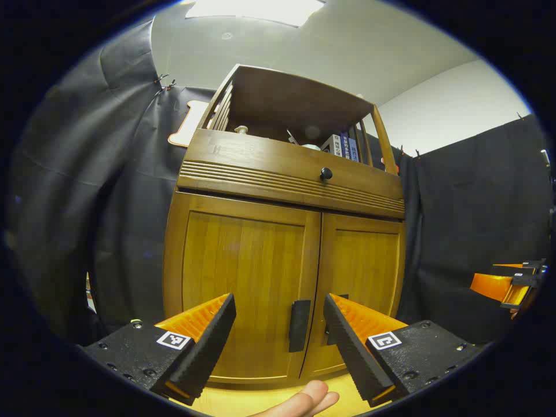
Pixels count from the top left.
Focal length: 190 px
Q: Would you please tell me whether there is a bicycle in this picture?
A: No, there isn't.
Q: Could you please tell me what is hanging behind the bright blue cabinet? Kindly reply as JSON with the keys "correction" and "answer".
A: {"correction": "The cabinet is brown wood, not bright blue.", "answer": "Black sheeting hangs behind it."}
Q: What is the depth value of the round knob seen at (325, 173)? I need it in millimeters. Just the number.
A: 356
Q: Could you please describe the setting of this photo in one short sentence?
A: It is an indoor space with dark sheeting hung around the sides.
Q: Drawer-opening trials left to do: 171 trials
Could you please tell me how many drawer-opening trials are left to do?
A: 171 trials
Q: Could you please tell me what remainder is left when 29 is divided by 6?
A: The remainder is 5.
